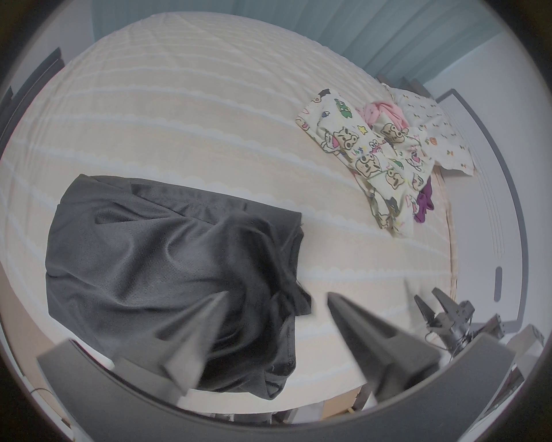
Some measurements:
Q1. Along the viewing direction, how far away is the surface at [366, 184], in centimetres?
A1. About 24.1 centimetres.

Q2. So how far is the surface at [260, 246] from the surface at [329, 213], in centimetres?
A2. Roughly 12.0 centimetres.

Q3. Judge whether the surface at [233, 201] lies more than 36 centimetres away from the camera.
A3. Nope

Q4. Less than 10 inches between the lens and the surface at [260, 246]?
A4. Yep

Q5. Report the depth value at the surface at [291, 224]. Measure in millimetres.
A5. Depth: 171 millimetres.

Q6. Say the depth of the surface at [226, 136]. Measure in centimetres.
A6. 18.2 centimetres.

